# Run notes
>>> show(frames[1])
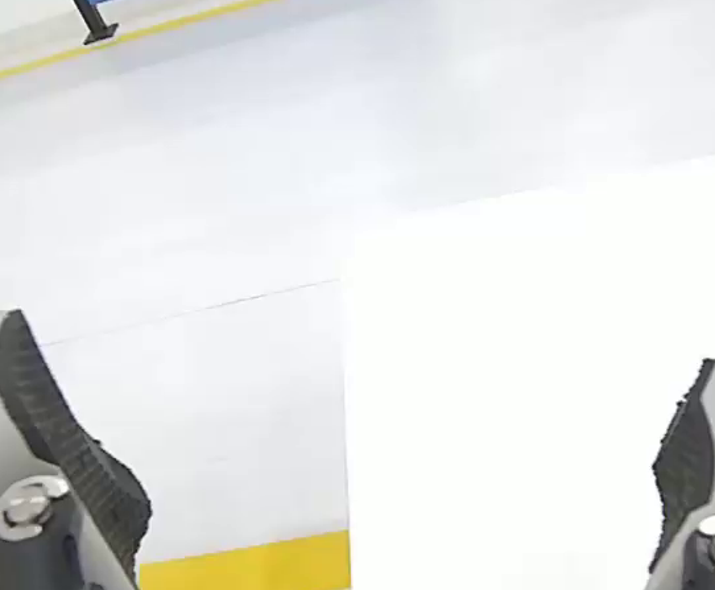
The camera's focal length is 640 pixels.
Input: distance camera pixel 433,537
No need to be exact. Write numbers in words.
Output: Thirty-three centimetres.
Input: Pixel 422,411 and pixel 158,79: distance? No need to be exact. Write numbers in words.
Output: Two hundred thirty centimetres.
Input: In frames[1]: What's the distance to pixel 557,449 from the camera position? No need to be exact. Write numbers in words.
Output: Thirty-five centimetres.
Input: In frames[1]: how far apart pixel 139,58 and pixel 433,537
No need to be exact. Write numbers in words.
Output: Two hundred sixty-one centimetres.
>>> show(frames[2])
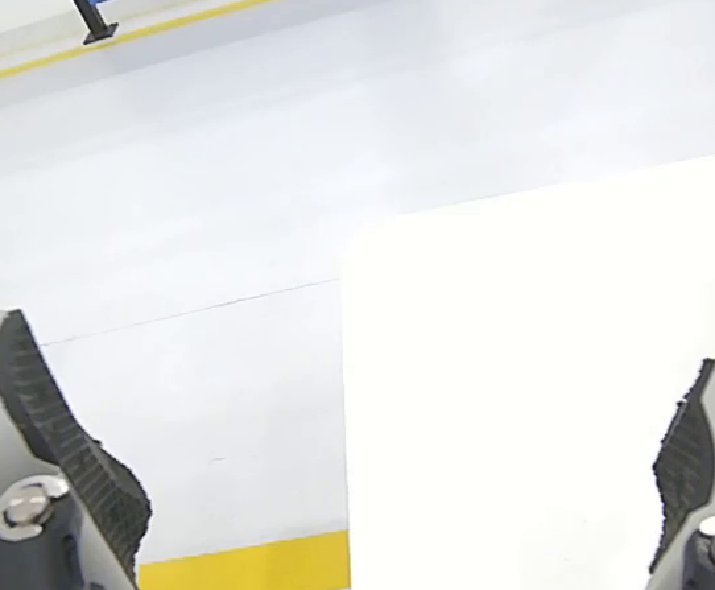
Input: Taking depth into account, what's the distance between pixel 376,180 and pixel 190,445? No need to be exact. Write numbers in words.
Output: Eighty-two centimetres.
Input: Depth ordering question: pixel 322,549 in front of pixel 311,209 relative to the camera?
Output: Yes.
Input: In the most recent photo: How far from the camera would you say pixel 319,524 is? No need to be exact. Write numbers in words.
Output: One hundred nine centimetres.
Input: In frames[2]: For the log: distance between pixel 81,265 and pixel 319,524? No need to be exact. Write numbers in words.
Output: One hundred four centimetres.
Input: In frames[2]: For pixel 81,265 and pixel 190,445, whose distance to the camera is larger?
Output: Pixel 81,265.
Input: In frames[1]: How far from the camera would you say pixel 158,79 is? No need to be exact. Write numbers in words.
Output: Two hundred thirty-seven centimetres.
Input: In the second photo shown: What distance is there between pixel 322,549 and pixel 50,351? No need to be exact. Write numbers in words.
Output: Eighty-seven centimetres.
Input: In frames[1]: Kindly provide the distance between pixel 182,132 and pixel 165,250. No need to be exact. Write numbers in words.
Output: Fifty-six centimetres.
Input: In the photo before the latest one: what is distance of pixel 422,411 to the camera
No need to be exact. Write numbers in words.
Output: Thirty-eight centimetres.
